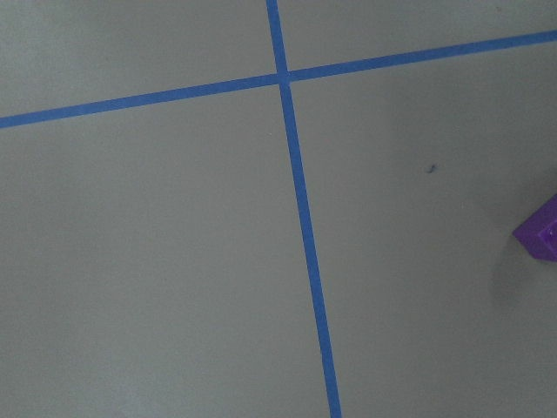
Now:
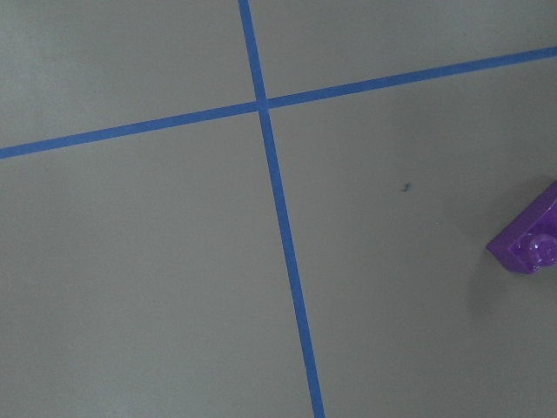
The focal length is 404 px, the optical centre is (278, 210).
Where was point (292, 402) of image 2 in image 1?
[306, 388]
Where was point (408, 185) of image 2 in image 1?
[434, 166]
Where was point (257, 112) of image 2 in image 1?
[277, 85]
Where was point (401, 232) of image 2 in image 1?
[425, 215]
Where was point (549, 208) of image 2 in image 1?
out of view
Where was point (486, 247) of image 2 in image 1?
[513, 233]
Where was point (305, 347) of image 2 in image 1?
[321, 331]
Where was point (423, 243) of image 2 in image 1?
[447, 227]
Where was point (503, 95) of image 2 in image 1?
[536, 74]
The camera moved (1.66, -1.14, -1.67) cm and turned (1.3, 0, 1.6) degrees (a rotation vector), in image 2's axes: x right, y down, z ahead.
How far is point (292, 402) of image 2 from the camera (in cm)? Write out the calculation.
Match in image 1: (306, 388)
Lens distortion: small
With the camera's turn undone = (306, 388) rotated by (-1.3, 0, -1.6) degrees = (311, 398)
Disparity in x = 311 - 292 = 19 px
Pixels from centre = 311 - 278 = 33 px
Depth = (focal length * move right - pixels from centre * move ahead) / disparity = (404 * 1.66 - 33 * (-1.67)) / 19 = (670.64 - (-55.11)) / 19 = 725.75 / 19 = 38.2 cm
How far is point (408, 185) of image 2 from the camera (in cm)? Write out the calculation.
Match in image 1: (434, 166)
Lens distortion: small
With the camera's turn undone = (434, 166) rotated by (-1.3, 0, -1.6) degrees = (432, 171)
Disparity in x = 432 - 408 = 24 px
Pixels from centre = 432 - 278 = 154 px
Depth = (focal length * move right - pixels from centre * move ahead) / disparity = (404 * 1.66 - 154 * (-1.67)) / 24 = (670.64 - (-257.18)) / 24 = 927.82 / 24 = 38.7 cm
